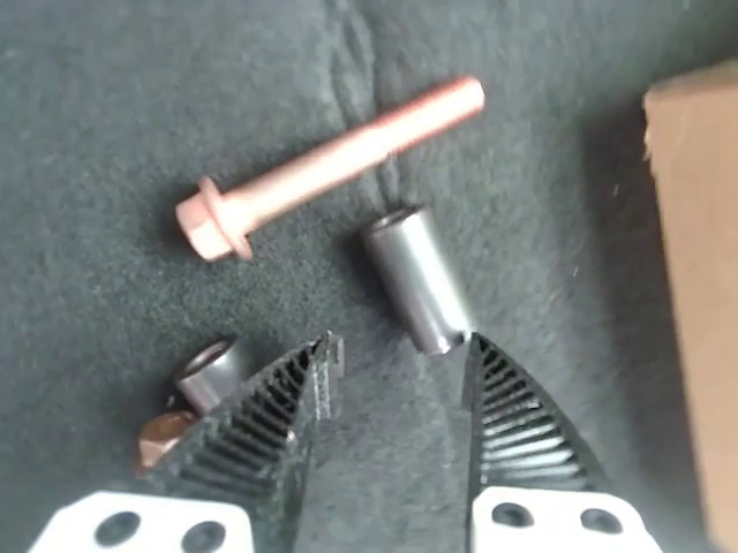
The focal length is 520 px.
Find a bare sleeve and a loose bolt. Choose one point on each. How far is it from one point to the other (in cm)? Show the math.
Bare sleeve: at (418, 278), depth ≈ 12.2 cm
Loose bolt: at (329, 167), depth ≈ 11.4 cm
Offset in the image plane ≈ 3.1 cm
Depth offset = 12.2 − 11.4 = 0.8 cm
Straight-line distance = √(offset in the image plane² + depth offset²) = √(3.1² + 0.8²) = 3.2 cm
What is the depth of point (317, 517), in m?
0.145
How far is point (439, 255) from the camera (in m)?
0.124
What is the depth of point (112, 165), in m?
0.114
